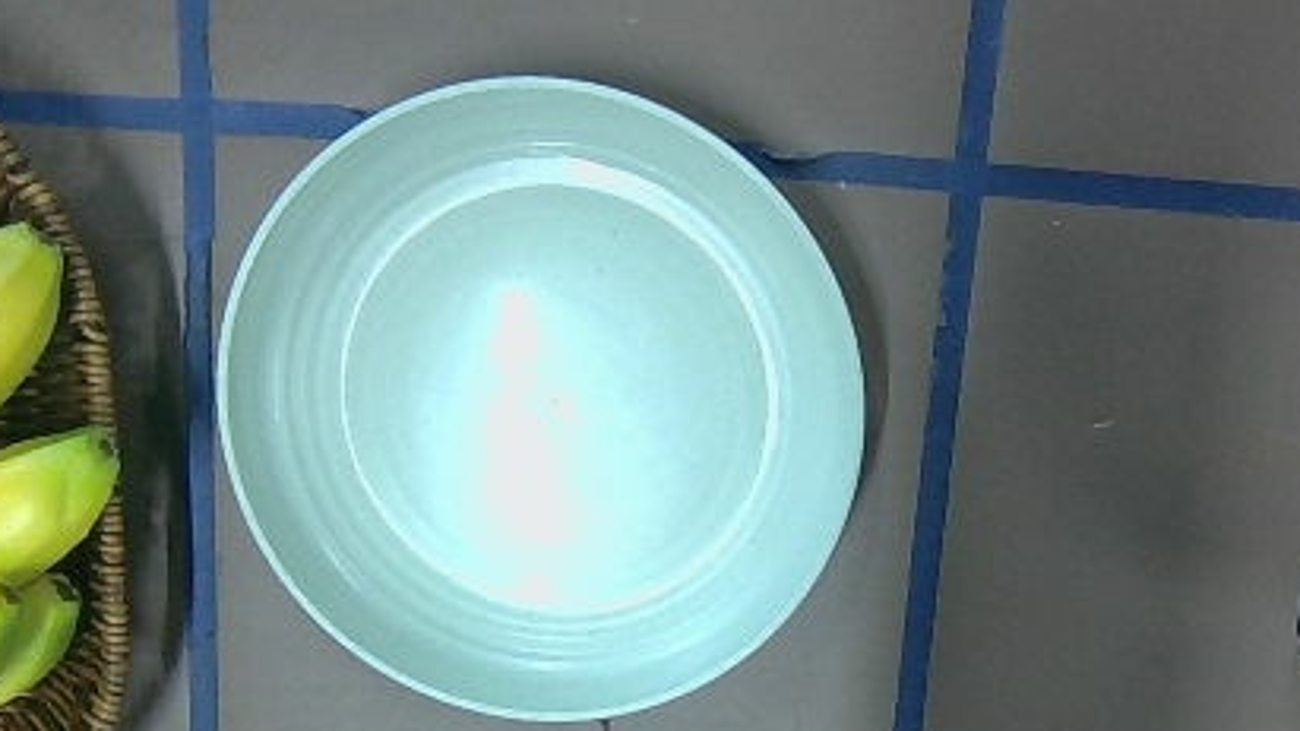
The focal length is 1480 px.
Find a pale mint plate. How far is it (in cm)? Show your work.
Pixel: (542, 374)
Opposite edges: (219, 400), (861, 400)
Size in pixels = 861 - 219 = 642 px
Real size ≈ 19.5 cm
Distance from the camera = focal length × real size / size in pixels = 1480 × 19.5 / 642 = 45.0 cm
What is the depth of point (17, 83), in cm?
45.1
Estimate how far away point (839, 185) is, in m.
0.454
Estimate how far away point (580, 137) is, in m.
0.438
